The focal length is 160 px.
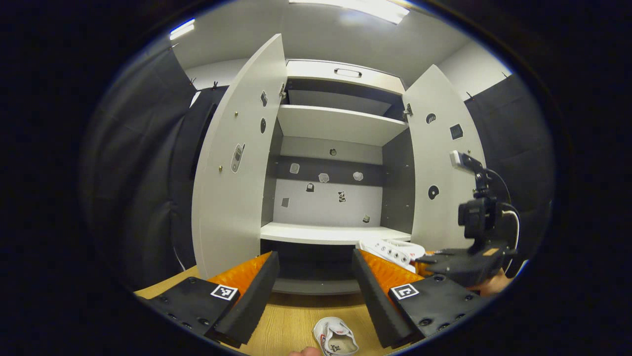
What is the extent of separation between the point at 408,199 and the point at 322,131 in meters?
0.460

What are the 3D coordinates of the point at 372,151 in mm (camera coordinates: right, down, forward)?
(285, -171, 741)

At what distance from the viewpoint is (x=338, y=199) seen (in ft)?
2.346

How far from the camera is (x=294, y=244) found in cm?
64.9

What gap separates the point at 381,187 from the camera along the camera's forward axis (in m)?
0.728

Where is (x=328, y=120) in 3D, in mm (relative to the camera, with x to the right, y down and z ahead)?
(47, -255, 550)

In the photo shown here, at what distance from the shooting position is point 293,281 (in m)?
0.423

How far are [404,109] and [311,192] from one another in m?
0.573

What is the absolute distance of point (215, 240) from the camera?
6.65 inches

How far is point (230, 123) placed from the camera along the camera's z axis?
7.62 inches

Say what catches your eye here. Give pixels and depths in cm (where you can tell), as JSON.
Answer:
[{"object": "wooden floor", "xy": [291, 321]}, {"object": "open shoe cabinet", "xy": [340, 74], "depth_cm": 50.2}]

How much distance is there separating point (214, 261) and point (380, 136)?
0.725 m

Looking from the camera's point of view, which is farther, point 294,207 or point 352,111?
point 294,207

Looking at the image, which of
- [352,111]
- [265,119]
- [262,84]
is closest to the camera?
[262,84]

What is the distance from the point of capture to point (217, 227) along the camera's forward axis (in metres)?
0.182

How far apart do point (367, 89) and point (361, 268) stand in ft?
2.220

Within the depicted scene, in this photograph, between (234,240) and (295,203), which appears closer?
(234,240)

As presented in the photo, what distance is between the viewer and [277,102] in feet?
1.469
